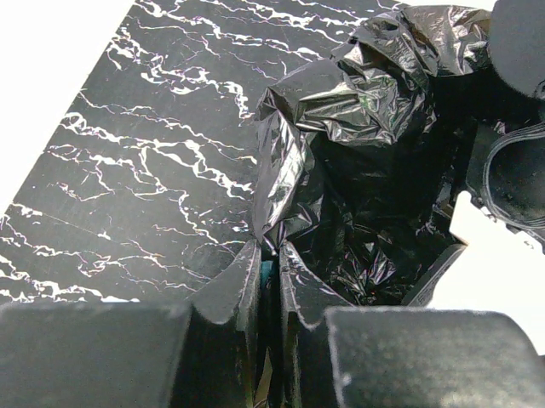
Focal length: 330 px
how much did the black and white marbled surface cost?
can't tell what the marbled surface cost from a photo.
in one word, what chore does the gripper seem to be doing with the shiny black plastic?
bagging
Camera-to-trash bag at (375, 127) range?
~153 mm
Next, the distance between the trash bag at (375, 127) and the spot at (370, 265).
~173 mm
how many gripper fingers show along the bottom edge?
two fingers
